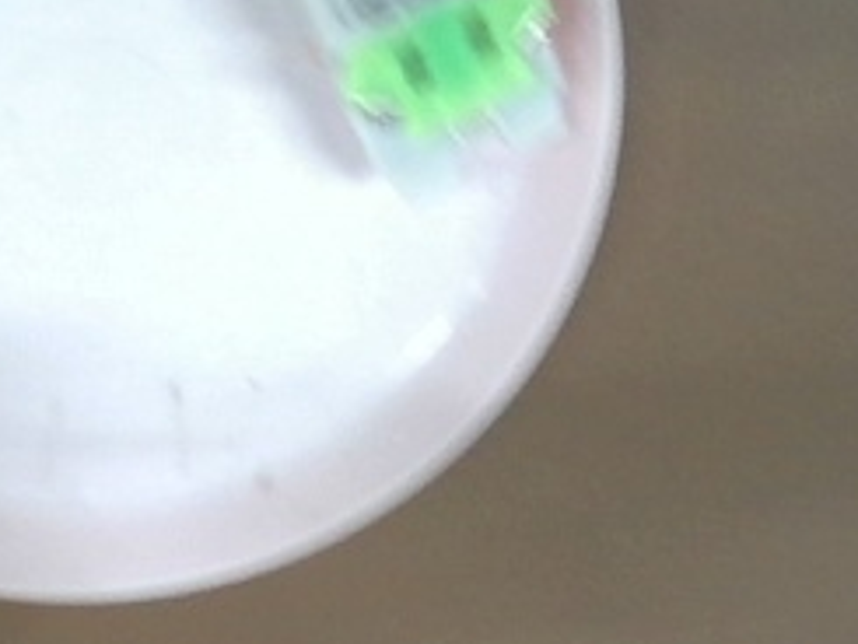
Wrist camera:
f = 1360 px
In this picture, how far from the camera is the green component at pixel (453, 64)? Give it in inches. Answer: 9 inches
